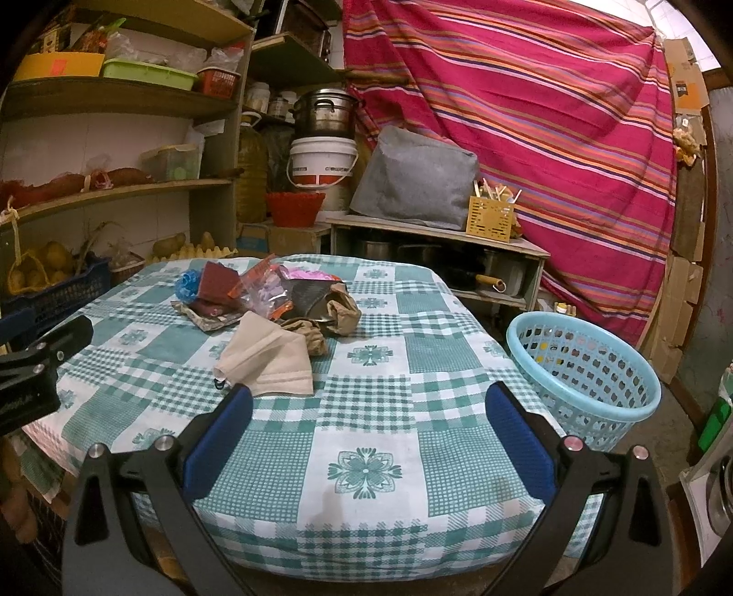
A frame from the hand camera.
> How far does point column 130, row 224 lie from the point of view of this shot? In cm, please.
It's 69.7 centimeters away.
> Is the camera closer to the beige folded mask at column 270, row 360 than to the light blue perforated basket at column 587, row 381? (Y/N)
Y
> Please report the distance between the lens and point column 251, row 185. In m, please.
Roughly 1.035 meters.
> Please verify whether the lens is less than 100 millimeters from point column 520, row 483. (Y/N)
N
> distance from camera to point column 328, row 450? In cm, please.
Close to 17.9 centimeters.
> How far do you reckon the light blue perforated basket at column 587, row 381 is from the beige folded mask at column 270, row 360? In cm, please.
About 48.7 centimeters.
